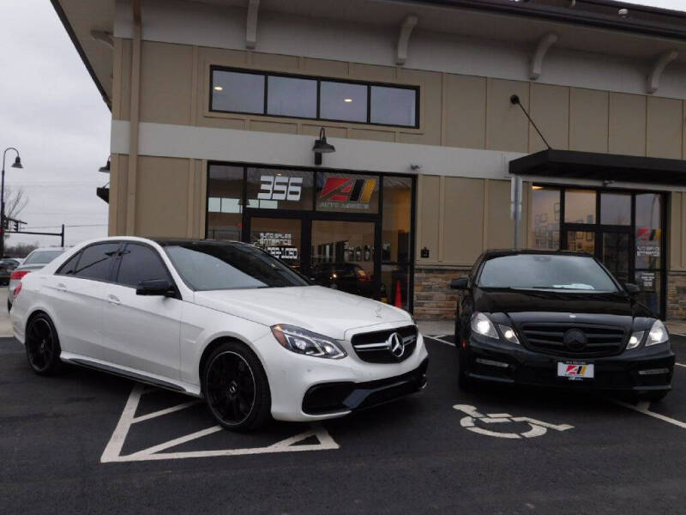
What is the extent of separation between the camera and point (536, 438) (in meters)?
4.22

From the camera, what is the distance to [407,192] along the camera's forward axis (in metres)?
12.2

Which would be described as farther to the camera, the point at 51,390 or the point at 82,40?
the point at 82,40

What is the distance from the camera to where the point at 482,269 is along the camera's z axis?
260 inches

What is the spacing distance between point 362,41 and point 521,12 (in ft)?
10.9

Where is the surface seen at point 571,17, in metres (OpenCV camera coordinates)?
(4.72, -4.95, 11.34)

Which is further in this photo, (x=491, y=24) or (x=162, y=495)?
(x=491, y=24)

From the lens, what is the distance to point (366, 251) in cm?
1195

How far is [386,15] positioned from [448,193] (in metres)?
3.97

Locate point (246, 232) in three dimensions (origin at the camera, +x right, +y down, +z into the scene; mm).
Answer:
(-1975, -518, 11234)

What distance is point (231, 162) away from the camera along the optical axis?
11.3m

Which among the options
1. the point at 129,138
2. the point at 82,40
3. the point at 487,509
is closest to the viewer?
the point at 487,509

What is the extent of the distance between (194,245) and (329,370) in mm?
2225

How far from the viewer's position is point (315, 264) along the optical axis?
11594 mm

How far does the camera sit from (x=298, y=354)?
384 cm

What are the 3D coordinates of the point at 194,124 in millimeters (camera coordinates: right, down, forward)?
(-2989, -2662, 11023)

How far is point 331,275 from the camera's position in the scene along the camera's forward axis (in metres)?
11.7

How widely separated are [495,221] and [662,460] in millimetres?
8962

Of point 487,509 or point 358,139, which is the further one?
point 358,139

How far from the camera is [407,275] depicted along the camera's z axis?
478 inches

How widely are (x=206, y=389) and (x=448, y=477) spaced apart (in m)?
1.95

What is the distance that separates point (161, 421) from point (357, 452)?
5.55 ft

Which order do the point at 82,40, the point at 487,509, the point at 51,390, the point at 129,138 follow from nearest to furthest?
the point at 487,509 < the point at 51,390 < the point at 129,138 < the point at 82,40
